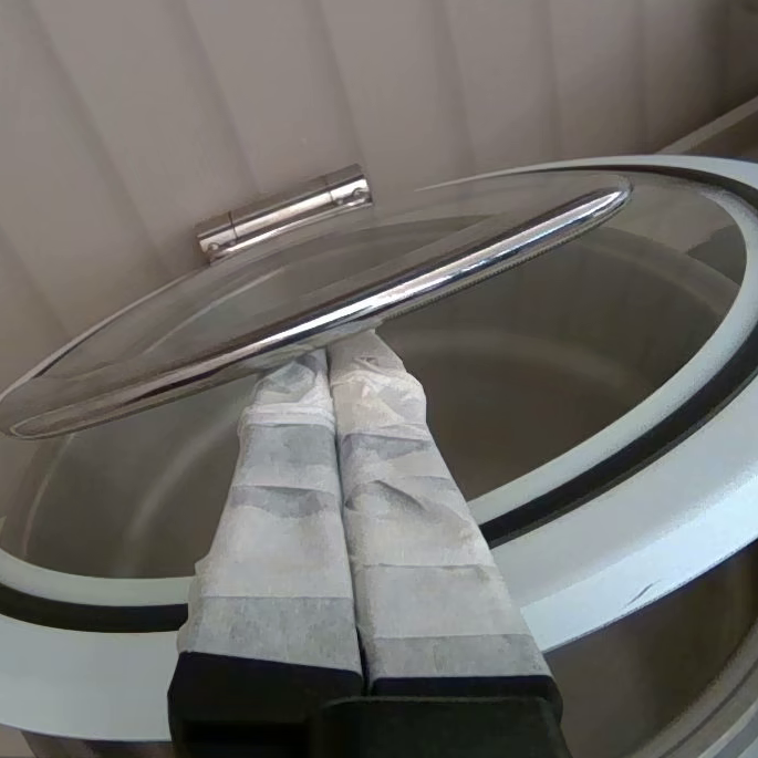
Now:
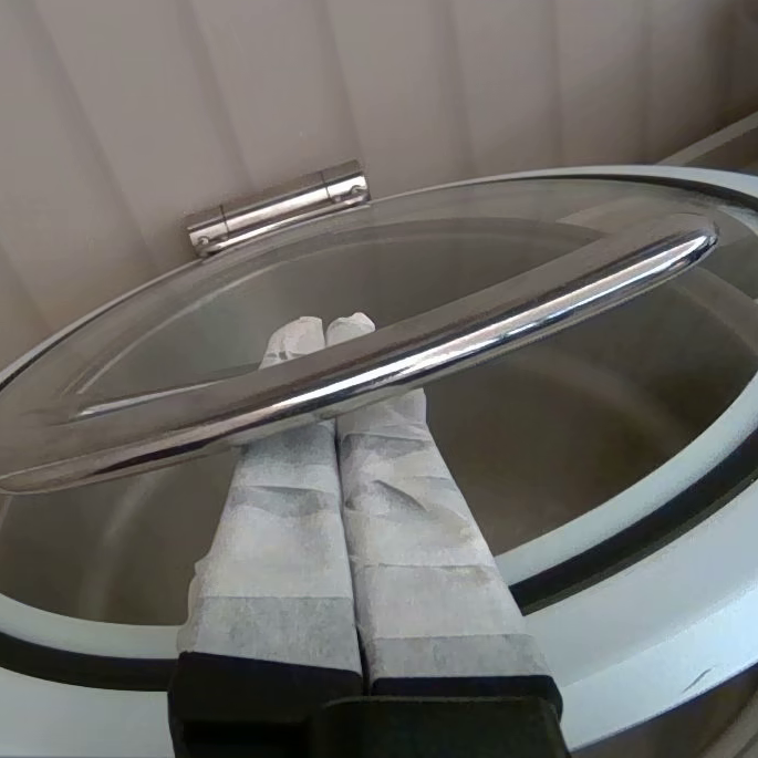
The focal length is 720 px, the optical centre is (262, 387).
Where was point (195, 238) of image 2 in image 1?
[205, 245]
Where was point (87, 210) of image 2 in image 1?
[100, 219]
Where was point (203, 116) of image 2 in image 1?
[208, 125]
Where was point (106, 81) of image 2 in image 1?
[114, 95]
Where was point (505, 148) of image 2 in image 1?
[503, 144]
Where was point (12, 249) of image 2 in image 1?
[30, 259]
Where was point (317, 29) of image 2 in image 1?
[315, 37]
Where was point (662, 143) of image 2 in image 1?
[659, 134]
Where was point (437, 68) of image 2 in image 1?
[434, 69]
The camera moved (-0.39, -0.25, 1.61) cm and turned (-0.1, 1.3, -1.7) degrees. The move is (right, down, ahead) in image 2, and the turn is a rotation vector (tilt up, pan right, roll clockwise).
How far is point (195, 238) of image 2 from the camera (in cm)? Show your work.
In image 1: (205, 245)
Lens distortion: small
Corrected for the turn = (205, 245) rotated by (0.1, -1.3, 1.7) degrees = (193, 242)
Shift in y = 242 - 238 = 4 px, too small to triangulate
Estimated depth ~ 44.6 cm
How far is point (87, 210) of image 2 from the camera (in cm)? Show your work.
In image 1: (100, 219)
Lens distortion: small
Corrected for the turn = (100, 219) rotated by (0.1, -1.3, 1.7) degrees = (88, 212)
Shift in y = 212 - 210 = 2 px, too small to triangulate
Estimated depth ~ 43.0 cm
